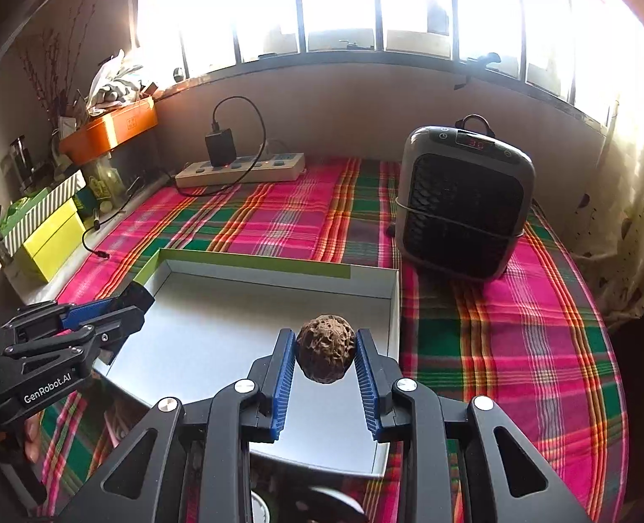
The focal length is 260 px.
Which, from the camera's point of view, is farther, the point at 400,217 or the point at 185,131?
the point at 185,131

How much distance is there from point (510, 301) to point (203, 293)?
0.303 m

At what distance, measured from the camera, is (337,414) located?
0.148m

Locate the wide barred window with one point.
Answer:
(365, 23)

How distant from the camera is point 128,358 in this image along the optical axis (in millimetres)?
177

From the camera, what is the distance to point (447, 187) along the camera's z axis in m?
0.181

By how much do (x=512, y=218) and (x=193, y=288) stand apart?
0.298 meters

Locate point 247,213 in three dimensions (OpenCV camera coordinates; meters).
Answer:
(-0.102, -0.067, 0.340)

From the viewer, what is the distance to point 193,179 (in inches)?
17.17

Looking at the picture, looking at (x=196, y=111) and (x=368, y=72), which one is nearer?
(x=368, y=72)

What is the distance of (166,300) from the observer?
22.9 centimetres

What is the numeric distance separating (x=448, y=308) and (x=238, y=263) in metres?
0.192

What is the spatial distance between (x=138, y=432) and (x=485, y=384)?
0.679 ft

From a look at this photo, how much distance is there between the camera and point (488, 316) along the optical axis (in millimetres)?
193

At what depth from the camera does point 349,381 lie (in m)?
0.165

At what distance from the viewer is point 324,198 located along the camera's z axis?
36.2 centimetres

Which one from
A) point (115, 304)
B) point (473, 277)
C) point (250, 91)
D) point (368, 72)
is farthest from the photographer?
point (250, 91)

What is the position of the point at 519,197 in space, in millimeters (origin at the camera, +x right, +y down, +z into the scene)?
(150, -51, 150)
